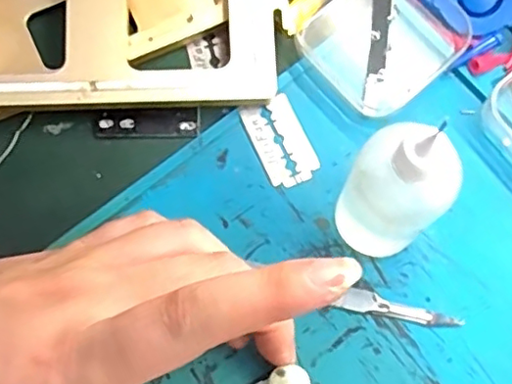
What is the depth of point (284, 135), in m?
0.263
